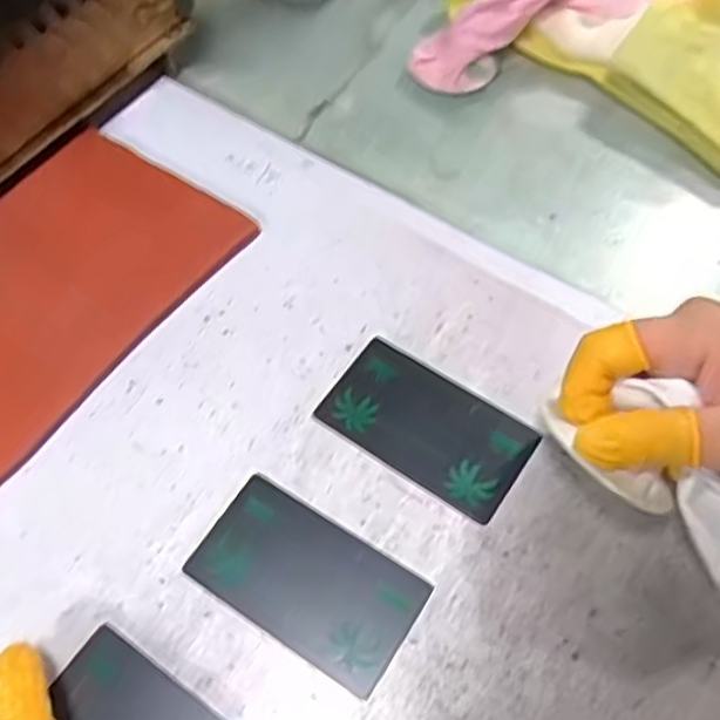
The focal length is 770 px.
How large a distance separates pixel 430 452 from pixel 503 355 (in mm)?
58

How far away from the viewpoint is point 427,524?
307 mm

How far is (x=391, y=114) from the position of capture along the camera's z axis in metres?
0.437

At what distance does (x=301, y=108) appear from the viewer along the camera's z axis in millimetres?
440

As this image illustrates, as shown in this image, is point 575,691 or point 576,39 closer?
point 575,691

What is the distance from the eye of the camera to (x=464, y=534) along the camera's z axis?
1.001 ft

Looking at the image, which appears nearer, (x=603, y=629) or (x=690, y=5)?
(x=603, y=629)

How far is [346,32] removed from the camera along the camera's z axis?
476mm

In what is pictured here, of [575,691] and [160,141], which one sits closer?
[575,691]

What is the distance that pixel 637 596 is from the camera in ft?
0.949

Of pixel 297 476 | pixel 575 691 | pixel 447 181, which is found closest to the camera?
pixel 575 691

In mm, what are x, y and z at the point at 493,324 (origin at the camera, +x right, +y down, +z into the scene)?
(61, -16, 355)

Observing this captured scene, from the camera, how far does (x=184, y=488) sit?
1.041 ft

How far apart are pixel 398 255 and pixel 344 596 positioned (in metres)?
0.166

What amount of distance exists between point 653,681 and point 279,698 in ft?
0.438

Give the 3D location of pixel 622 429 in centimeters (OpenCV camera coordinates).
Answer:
(9.0, 2.4, 26.3)

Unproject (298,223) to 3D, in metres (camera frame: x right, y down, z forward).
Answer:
(-0.031, -0.069, 0.389)

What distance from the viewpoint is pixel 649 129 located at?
1.370ft

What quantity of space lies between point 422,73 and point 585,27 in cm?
9.4

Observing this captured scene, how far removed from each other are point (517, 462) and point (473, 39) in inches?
9.73

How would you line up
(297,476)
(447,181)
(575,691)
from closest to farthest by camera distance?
(575,691), (297,476), (447,181)

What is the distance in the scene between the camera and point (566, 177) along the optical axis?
40.5 centimetres

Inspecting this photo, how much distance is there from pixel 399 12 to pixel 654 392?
319 mm
